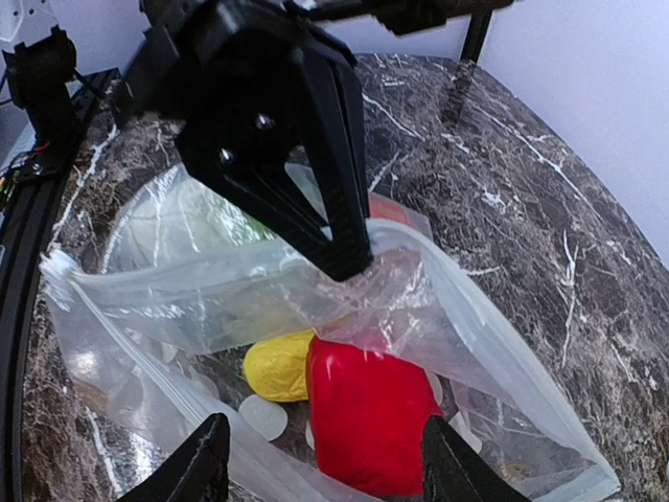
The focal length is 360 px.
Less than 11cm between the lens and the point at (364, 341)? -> no
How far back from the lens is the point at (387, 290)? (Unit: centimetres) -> 13.2cm
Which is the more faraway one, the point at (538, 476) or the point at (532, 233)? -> the point at (532, 233)
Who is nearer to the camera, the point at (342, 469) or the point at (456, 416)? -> the point at (342, 469)
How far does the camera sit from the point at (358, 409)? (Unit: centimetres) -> 14.3cm
